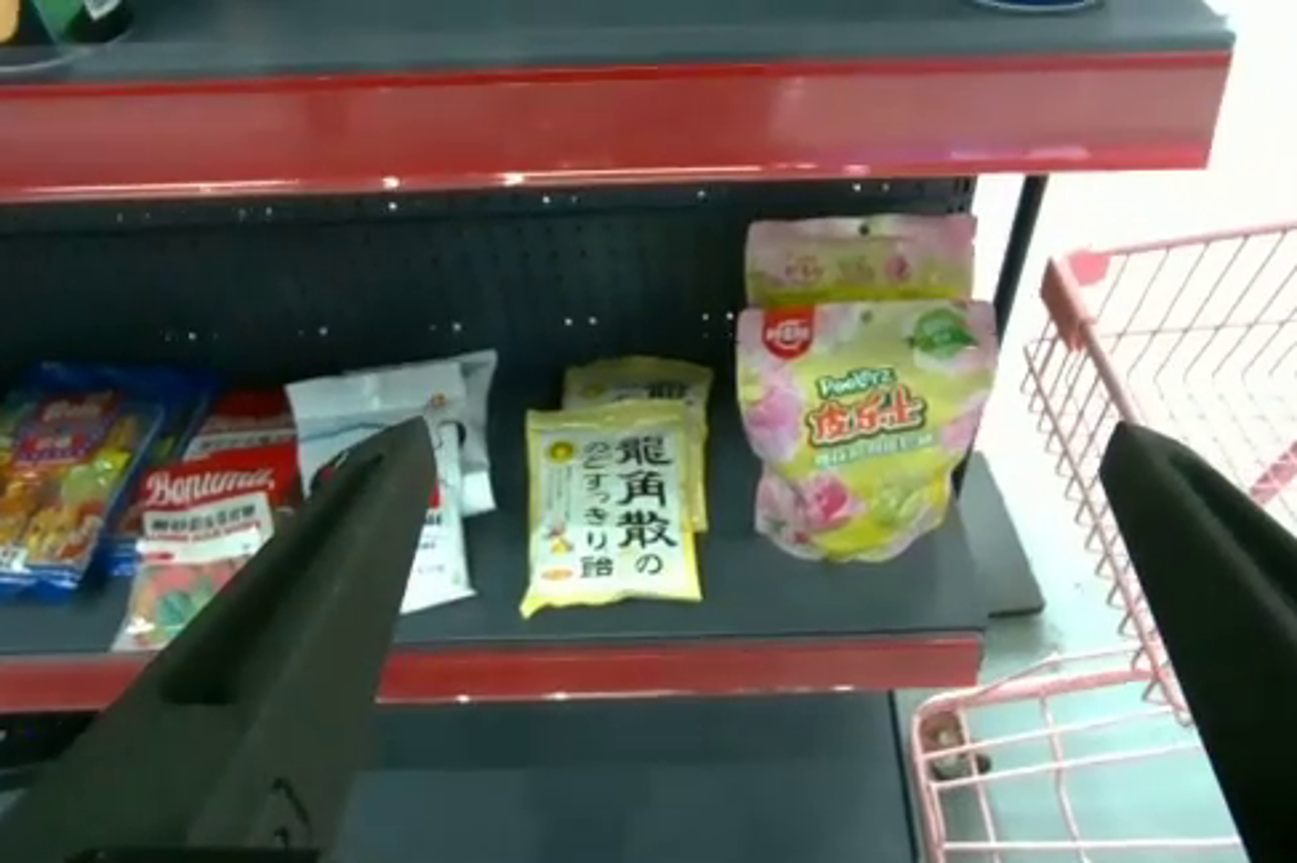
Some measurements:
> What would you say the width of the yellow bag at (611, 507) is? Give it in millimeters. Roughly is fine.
119 mm wide.
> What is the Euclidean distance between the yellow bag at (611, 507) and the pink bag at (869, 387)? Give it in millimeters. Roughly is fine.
Roughly 218 mm.
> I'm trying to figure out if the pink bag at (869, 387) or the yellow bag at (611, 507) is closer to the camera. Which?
The pink bag is closest.
